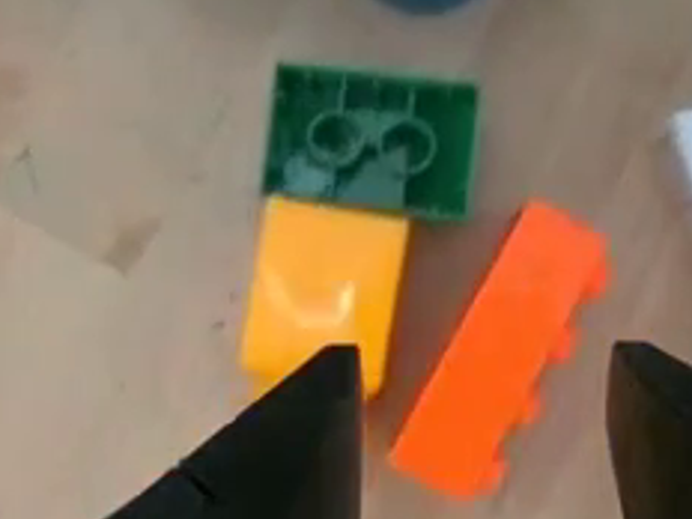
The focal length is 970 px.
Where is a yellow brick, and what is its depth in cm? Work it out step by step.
Position in the image: (329, 266)
Endpoints: (253, 292), (391, 315)
Apparent size = sqrt((391 - 253)^2 + (315 - 292)^2) = 140 px
Real size ≈ 3.0 cm
Distance = focal length * real size / apparent size = 970 * 3.0 / 140 = 20.8 cm
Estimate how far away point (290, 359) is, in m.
0.204
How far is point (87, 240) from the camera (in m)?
0.239
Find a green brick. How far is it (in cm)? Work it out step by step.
Position in the image: (374, 132)
Endpoints: (269, 127), (473, 154)
Apparent size = sqrt((473 - 269)^2 + (154 - 127)^2) = 206 px
Real size ≈ 4.7 cm
Distance = focal length * real size / apparent size = 970 * 4.7 / 206 = 22.1 cm
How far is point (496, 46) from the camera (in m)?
0.243
